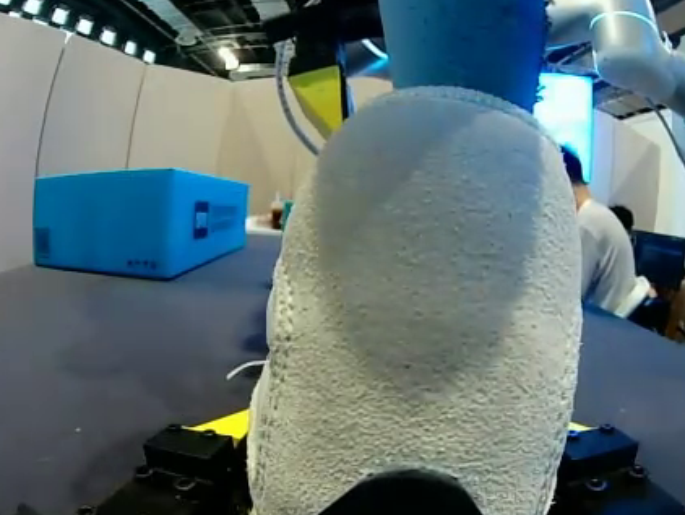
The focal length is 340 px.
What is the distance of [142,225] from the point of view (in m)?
0.392

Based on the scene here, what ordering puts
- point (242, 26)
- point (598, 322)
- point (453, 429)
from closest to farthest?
1. point (453, 429)
2. point (598, 322)
3. point (242, 26)

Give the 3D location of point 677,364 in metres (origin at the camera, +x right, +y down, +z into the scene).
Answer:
(0.334, 0.105, 0.208)

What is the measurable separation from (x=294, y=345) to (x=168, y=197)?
1.311ft

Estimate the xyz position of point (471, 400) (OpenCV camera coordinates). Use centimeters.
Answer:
(2.2, 2.4, 5.2)

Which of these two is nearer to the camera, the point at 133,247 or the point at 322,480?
the point at 322,480

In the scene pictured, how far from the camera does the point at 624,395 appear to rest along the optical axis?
17.1 centimetres

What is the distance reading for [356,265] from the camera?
0.061 metres

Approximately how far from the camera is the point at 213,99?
8.146ft

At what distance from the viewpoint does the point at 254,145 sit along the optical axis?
8.437ft

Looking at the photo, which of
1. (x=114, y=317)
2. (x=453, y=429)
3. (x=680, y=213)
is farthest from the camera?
(x=680, y=213)

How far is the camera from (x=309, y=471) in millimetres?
54

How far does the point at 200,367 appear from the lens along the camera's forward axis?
20.1 cm

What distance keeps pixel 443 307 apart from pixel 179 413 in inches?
6.10

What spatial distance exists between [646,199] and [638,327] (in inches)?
111.07

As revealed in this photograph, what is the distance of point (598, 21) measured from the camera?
0.317m

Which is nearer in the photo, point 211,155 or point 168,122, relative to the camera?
point 168,122

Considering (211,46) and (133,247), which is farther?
(211,46)

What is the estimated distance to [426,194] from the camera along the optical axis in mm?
60

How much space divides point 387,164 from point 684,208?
339.6cm

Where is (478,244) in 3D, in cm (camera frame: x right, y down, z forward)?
(2.4, -0.3, 5.8)

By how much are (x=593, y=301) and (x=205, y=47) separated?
6.446 metres

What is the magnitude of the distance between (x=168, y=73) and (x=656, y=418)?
2.953m
